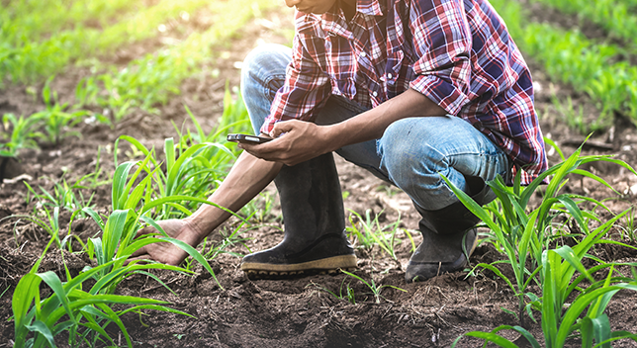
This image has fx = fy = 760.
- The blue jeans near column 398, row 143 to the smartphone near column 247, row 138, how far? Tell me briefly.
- It comes to 37 cm.
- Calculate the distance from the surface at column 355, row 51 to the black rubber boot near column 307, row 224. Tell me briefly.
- Roughly 50 cm.
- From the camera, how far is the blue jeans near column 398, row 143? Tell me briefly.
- Looks like 186 cm.
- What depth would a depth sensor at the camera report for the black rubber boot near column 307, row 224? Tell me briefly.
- About 211 cm from the camera.
